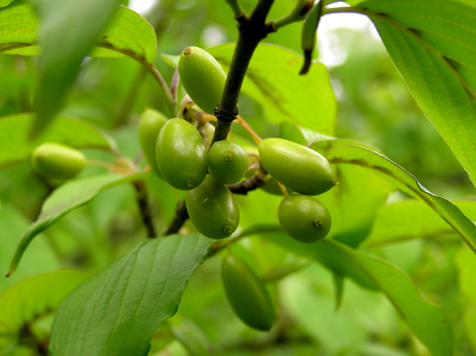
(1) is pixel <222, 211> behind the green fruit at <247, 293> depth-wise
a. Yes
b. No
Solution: b.
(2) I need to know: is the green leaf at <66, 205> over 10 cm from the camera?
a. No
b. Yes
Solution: b.
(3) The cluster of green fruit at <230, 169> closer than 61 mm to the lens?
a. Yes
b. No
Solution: b.
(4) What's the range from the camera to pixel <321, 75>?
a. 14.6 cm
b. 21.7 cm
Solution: a.
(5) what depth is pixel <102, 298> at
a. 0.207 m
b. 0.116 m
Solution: b.
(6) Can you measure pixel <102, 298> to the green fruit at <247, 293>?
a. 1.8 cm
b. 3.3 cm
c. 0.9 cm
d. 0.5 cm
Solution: b.
